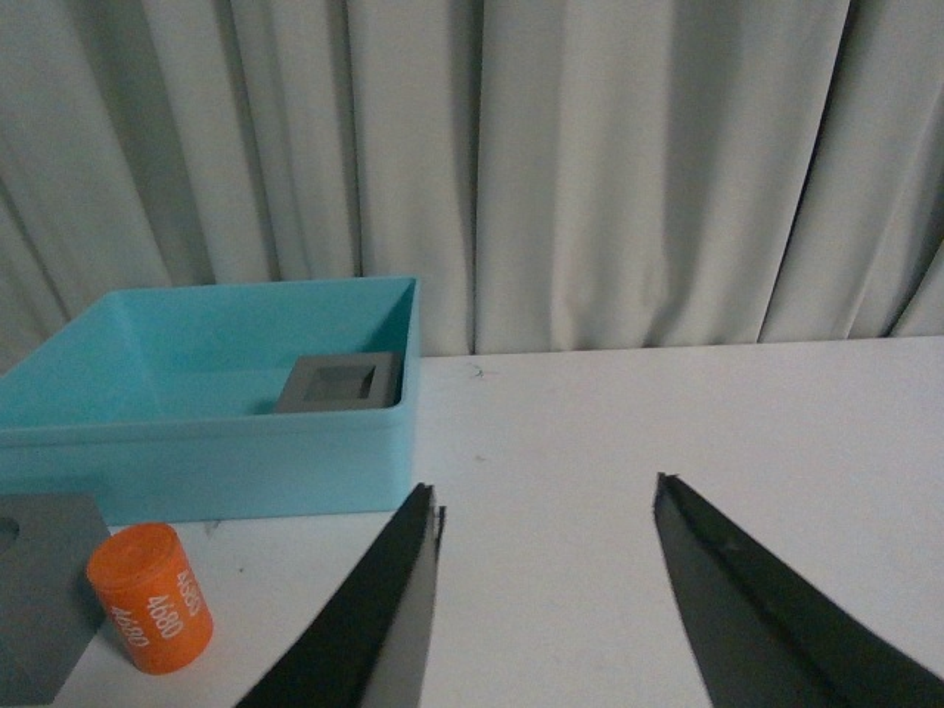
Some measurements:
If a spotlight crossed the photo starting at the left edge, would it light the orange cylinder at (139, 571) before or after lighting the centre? Before
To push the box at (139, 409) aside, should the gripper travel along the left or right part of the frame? Left
